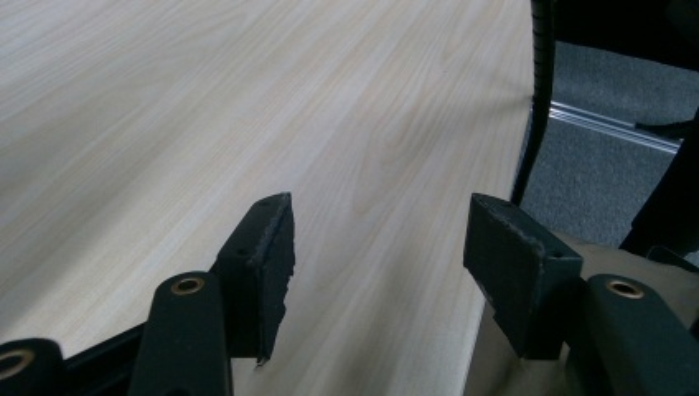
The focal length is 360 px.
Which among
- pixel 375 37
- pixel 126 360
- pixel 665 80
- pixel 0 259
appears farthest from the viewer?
pixel 665 80

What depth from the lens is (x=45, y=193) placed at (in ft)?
0.608

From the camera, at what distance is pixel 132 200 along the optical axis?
0.605 ft

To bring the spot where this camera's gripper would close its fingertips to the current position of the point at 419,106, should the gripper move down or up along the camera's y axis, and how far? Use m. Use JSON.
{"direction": "up", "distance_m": 0.067}

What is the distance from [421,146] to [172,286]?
0.554 ft

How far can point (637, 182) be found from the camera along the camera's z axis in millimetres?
949

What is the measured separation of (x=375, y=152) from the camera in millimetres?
207

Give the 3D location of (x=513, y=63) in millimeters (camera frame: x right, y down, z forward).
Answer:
(121, -99, 262)

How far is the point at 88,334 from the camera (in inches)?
5.70

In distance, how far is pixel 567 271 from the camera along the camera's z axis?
0.071 m

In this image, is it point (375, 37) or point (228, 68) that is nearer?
point (228, 68)

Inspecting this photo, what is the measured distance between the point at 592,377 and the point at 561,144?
113.4 cm

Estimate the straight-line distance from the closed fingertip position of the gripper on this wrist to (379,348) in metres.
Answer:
0.061

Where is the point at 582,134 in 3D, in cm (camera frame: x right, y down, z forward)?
(69.0, -18.9, 105.2)

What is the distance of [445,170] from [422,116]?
46mm

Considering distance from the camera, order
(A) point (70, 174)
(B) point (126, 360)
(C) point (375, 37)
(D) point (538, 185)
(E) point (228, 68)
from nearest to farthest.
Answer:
(B) point (126, 360), (A) point (70, 174), (E) point (228, 68), (C) point (375, 37), (D) point (538, 185)

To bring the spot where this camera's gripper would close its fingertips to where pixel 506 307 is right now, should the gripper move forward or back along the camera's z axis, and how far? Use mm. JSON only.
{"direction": "back", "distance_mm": 30}

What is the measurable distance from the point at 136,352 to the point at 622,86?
1.523 meters

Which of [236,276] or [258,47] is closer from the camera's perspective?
[236,276]

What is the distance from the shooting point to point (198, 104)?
22.8cm

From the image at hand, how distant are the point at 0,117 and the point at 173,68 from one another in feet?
0.343

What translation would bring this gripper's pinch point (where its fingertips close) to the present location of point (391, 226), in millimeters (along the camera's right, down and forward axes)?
(11, 7, 64)

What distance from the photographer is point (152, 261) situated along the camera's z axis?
164 millimetres

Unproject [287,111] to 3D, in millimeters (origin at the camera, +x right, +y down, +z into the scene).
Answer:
(-39, -55, 226)

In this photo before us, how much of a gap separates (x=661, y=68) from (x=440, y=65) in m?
1.475

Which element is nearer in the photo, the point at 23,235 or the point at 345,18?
the point at 23,235

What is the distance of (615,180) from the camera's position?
95.3 cm
